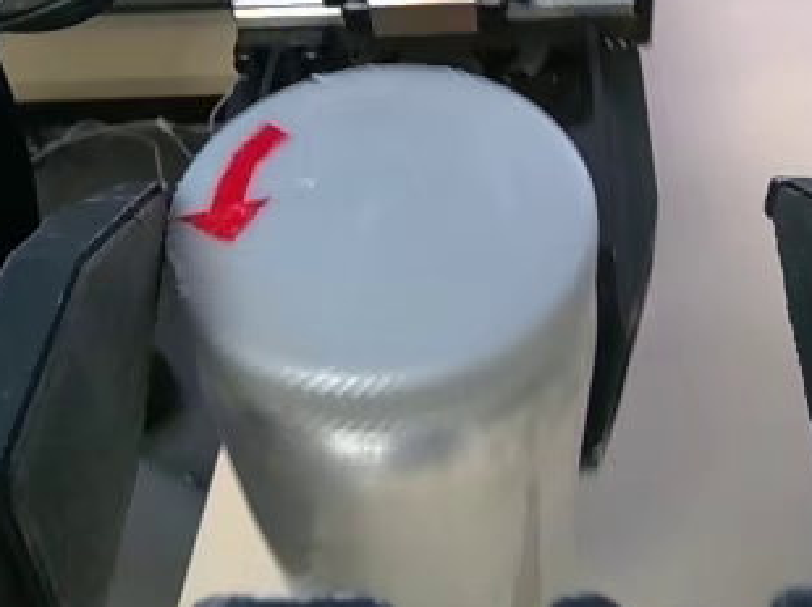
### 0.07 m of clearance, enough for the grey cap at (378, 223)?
yes

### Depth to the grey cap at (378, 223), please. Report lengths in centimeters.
That's 11.9 cm.

